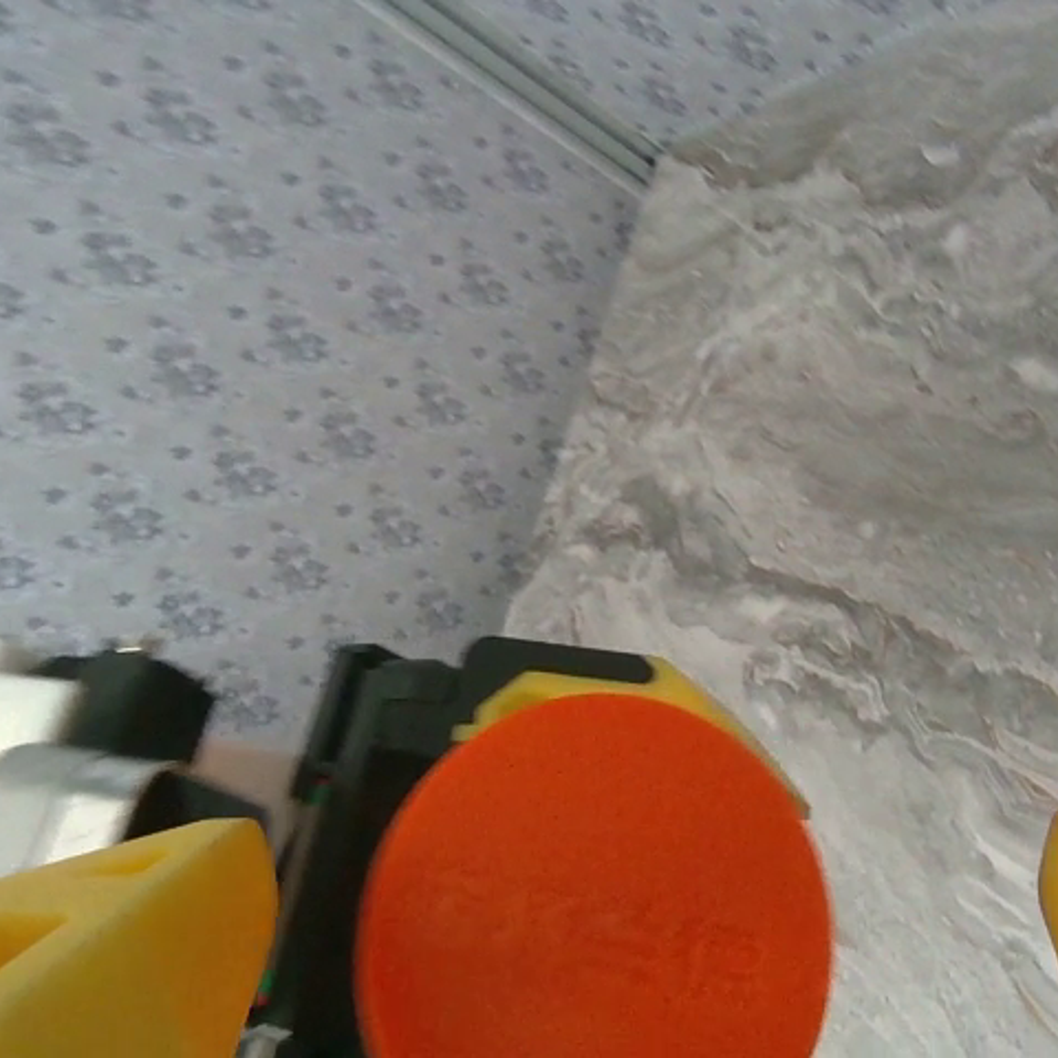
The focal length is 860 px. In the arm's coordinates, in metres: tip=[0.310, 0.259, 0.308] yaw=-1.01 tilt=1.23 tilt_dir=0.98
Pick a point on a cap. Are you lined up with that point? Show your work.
Cap: at (591, 882)
Where the gripper would land if it went straight down: (658, 855)
Gap right in the image ≈ -0.004 m
Gap up in the image ≈ -0.004 m
Image right, in the arm's axes = (cos(yaw), sin(yaw)) = (cos(-1.01), sin(-1.01)) = (0.532, -0.847)
Image up, in the arm's axes = (-sin(yaw), cos(yaw)) = (0.847, 0.532)
Move = gap right × image right + gap up × image up = -0.004 × (0.532, -0.847) + (-0.004) × (0.847, 0.532) = (-0.006, 0.001) m
Target = tip + move = (0.310, 0.259) + (-0.006, 0.001) = (0.304, 0.260) m
Distance to move = √((-0.006)² + 0.001²) = 0.006 m
Lined up (within 0.02 m)? 0.006 < 0.02, so yes
